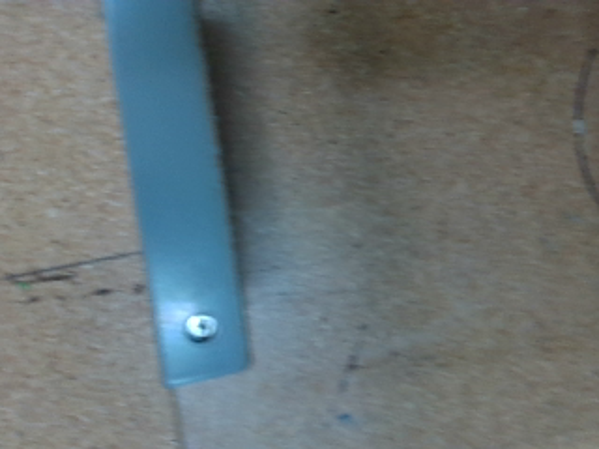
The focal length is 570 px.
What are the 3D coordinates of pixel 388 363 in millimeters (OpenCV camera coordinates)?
(31, 54, 220)

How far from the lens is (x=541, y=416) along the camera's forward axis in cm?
22.6

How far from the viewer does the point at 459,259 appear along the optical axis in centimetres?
21.8

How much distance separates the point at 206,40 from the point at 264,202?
0.062m

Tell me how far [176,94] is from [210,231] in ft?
0.115

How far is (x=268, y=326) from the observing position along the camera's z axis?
8.47 inches

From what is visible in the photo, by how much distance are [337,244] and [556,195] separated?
8.5 centimetres

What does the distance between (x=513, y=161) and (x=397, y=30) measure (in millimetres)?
65

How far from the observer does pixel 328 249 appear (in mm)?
214

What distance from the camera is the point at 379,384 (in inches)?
8.67

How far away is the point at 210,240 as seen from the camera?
0.478ft

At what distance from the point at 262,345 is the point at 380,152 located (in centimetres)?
8.5

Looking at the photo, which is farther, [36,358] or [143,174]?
[36,358]

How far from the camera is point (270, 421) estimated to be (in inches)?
8.60

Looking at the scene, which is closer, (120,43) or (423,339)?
(120,43)

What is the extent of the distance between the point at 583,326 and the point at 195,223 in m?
0.162

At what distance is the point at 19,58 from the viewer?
0.202m

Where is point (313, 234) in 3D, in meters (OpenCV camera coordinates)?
(0.002, 0.005, 0.213)

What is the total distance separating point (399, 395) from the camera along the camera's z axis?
0.221m

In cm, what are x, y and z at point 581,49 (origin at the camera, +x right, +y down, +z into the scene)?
(10.1, -6.4, 21.4)

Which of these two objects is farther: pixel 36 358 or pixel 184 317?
pixel 36 358
